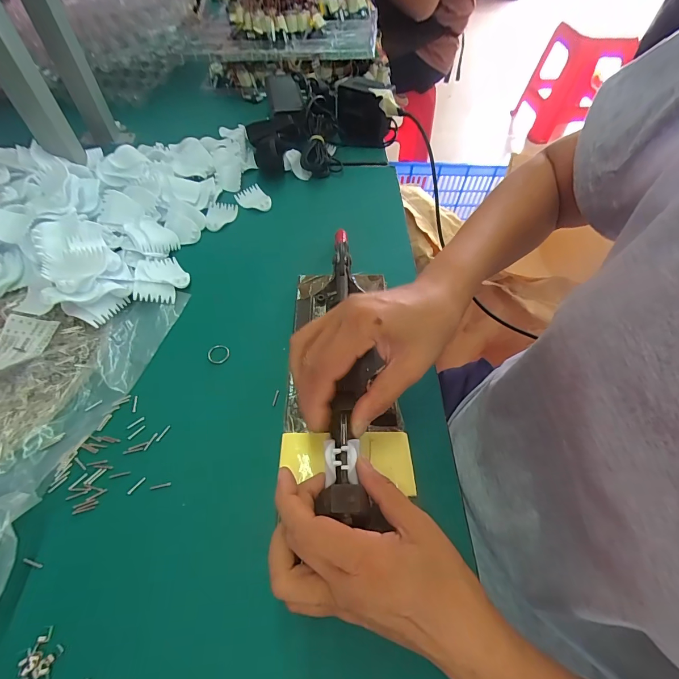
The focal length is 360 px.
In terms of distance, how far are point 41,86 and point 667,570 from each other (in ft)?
2.135

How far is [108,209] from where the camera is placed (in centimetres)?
41.0

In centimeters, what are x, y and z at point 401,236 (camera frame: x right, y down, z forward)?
(9.6, -15.9, 55.6)

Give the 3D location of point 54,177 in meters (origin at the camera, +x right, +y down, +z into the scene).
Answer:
(-0.317, -0.180, 0.402)

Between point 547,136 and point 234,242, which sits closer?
point 234,242

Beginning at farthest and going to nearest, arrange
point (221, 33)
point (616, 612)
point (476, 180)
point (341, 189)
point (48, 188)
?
point (476, 180)
point (221, 33)
point (341, 189)
point (48, 188)
point (616, 612)

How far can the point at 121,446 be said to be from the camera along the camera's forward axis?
1.005ft

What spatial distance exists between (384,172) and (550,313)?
355mm

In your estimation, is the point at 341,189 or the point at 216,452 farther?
the point at 341,189

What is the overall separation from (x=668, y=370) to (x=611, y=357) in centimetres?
2.6

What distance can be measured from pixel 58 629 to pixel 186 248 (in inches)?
14.24

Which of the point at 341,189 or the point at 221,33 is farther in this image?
the point at 221,33

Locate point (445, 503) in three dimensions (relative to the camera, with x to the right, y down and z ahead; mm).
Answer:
(85, 131, 287)

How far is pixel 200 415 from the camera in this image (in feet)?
1.055

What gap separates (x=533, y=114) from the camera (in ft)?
7.182

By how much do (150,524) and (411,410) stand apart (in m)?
0.229

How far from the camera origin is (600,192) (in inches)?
11.42

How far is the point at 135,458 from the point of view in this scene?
0.301m

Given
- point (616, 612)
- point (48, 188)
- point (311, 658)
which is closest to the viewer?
point (616, 612)

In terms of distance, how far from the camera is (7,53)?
1.173ft

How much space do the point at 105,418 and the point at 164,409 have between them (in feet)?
0.168

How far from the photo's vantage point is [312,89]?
0.520 meters

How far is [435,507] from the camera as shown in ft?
0.934
